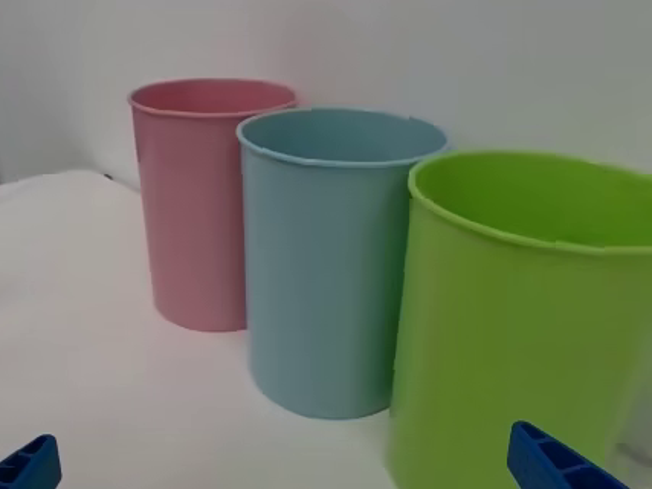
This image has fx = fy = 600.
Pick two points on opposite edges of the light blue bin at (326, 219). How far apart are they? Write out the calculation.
Real span ≈ 26.6 cm
Opposite edges: (341, 109), (341, 417)
Span in pixels = 417 - 109 = 308 px
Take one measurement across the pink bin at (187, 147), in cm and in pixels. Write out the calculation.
Real span ≈ 26.7 cm
Opposite edges: (213, 80), (213, 330)
Span in pixels = 330 - 80 = 250 px
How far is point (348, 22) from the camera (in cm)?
54.2
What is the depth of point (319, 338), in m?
0.46
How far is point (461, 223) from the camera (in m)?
0.31
